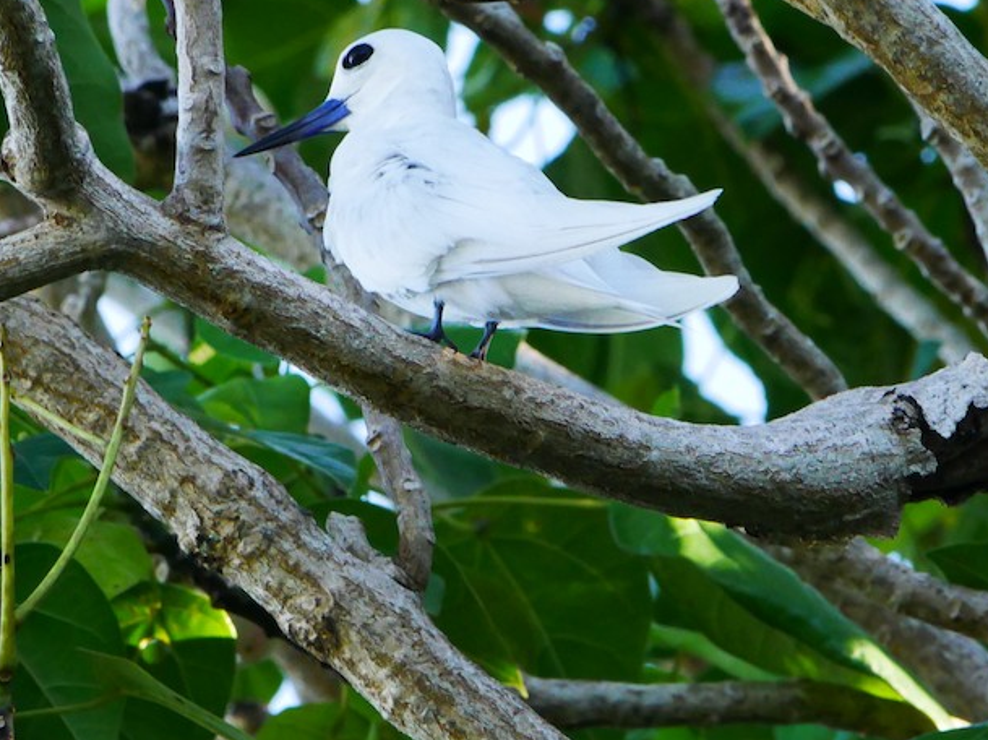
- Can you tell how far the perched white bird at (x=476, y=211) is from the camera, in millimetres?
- 1421 millimetres.
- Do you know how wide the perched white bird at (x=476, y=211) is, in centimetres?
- 8.4 centimetres.
